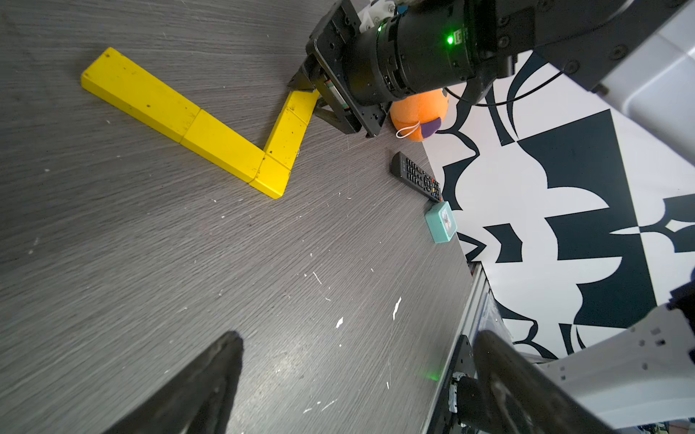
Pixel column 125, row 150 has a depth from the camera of 17.3cm.
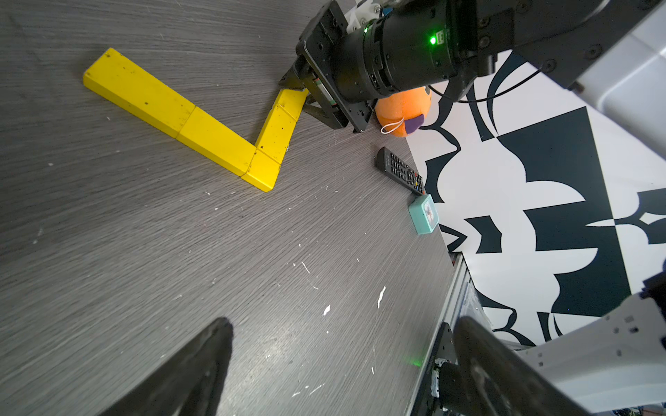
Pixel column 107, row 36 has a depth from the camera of 18.0cm.
